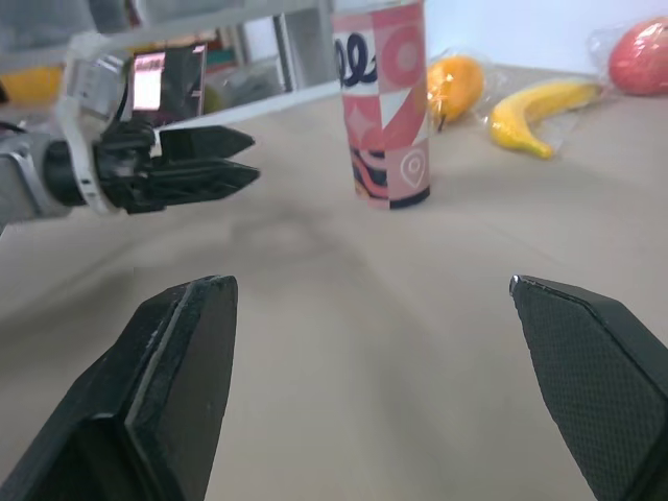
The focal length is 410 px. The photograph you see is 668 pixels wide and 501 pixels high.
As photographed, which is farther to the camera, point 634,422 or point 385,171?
point 385,171

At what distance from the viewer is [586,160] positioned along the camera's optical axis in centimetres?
36.3

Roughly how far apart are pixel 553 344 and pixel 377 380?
12.9 centimetres

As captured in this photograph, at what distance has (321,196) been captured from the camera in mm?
381

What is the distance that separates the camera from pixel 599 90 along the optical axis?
1.481 feet

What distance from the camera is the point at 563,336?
3.16 inches

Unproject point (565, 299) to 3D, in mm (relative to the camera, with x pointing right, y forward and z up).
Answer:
(45, 80, -9)

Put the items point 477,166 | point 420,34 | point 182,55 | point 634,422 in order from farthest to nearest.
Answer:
point 182,55 > point 477,166 > point 420,34 > point 634,422

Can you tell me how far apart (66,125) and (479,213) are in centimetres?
29.8

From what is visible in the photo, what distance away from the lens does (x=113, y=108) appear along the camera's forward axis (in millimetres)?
280

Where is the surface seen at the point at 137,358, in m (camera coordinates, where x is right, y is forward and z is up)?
(-0.030, 0.060, -0.016)

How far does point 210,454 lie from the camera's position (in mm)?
73

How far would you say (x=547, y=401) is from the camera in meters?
0.087

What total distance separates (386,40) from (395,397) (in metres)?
0.221

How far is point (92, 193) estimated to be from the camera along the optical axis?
0.278 m

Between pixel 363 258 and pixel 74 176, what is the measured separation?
0.685 feet

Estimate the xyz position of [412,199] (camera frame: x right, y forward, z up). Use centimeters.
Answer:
(6.3, 34.0, 4.3)

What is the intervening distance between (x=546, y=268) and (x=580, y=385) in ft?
0.647

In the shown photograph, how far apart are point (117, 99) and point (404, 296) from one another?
0.774 feet

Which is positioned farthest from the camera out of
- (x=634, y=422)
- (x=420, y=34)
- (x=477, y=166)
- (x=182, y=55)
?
(x=182, y=55)

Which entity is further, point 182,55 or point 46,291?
point 182,55

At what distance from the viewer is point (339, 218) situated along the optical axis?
13.52 inches

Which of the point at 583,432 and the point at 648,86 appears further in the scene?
the point at 648,86
